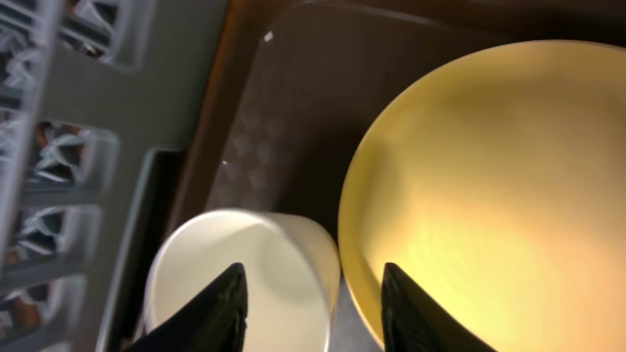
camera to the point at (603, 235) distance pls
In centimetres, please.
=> 15.5 centimetres.
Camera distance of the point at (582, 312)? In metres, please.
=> 0.156 metres.
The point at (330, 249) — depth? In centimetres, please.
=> 17.2 centimetres.
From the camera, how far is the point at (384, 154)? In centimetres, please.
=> 17.9 centimetres.
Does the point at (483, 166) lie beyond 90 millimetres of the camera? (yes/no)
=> Yes.
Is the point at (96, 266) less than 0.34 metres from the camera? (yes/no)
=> Yes.
